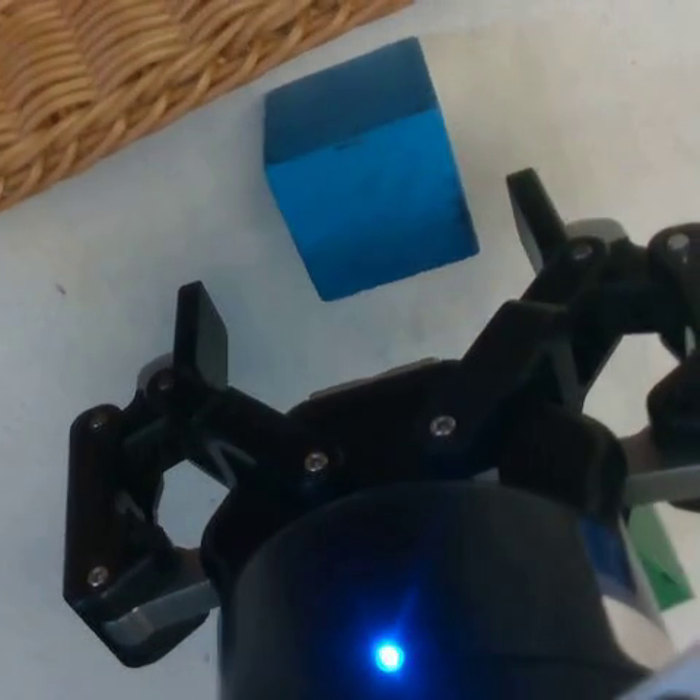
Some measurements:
Estimate the camera's range to the blue block. In cm, please.
23.7 centimeters
Teleop here, how wide is the blue block so I can set the jaws? In cm, please.
4.7 centimeters
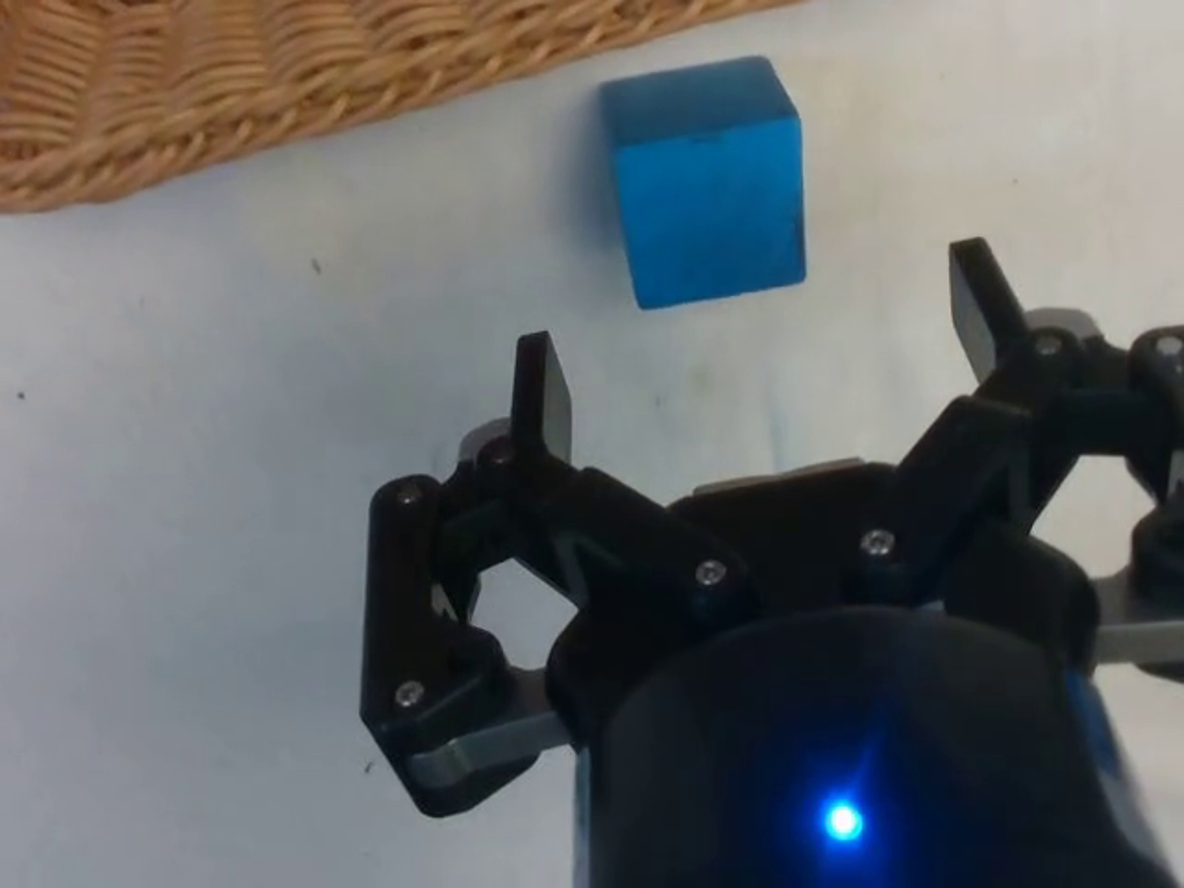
Estimate the camera's range to the blue block. In cm, please.
28.8 centimeters
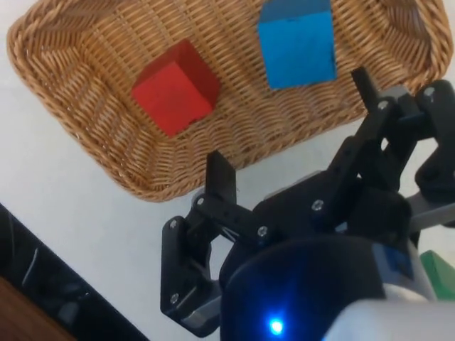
Estimate the camera's range to the red block near (175, 89). In cm, please.
33.3 centimeters
